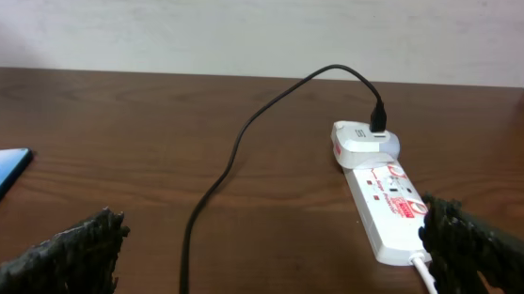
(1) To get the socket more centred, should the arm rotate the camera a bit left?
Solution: no
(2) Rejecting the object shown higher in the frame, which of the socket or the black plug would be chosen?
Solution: the socket
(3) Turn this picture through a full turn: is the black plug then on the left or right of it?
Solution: right
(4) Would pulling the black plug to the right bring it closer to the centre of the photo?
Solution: no
